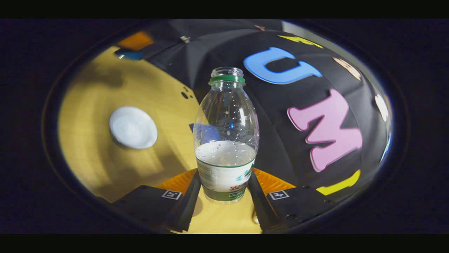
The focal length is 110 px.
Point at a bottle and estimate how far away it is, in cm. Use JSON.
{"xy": [226, 124], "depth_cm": 8.5}
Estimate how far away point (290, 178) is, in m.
0.36
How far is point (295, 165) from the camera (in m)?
0.36
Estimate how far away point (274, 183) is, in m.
0.09
